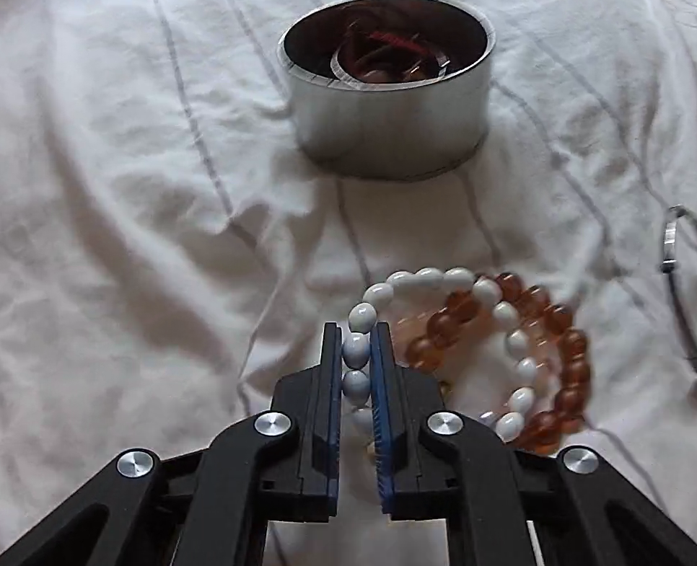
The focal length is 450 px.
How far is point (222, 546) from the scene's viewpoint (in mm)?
52

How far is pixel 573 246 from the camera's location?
16.9cm

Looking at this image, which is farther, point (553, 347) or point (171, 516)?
point (553, 347)

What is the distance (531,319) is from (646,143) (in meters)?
0.143

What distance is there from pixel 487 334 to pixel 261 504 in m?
0.100

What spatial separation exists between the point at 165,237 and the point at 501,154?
0.149 meters

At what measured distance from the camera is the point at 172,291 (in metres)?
0.143

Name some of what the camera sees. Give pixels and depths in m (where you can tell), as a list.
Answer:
- white bead bracelet (428,275)
- amber bead bracelet (565,315)
- open round metal tin (388,117): 0.162 m

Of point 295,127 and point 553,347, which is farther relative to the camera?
point 295,127

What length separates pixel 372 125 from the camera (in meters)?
0.166

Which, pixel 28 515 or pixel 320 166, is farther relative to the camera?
pixel 320 166

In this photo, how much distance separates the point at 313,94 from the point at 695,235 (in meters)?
0.193

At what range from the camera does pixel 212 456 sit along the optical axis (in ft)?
0.235

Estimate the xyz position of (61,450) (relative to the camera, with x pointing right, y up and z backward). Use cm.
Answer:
(-9.1, -5.8, -11.5)

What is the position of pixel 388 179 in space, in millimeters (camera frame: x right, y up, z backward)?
(17, 44, -186)

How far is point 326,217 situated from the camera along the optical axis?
0.562 feet

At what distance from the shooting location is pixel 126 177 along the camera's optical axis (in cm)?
16.7

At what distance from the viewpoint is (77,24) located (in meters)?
0.255
